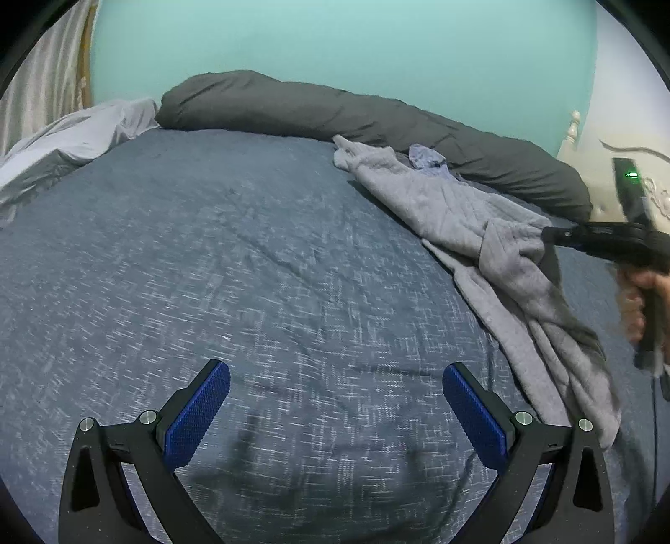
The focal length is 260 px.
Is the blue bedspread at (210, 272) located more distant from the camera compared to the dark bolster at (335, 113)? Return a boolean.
False
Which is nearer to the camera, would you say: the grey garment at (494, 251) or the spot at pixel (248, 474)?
The spot at pixel (248, 474).
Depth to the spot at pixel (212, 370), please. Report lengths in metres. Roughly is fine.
~0.09m.
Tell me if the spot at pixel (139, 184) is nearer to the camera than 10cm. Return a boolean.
False
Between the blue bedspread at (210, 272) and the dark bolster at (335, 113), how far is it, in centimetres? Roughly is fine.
~63cm.
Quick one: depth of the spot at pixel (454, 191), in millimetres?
~355mm.
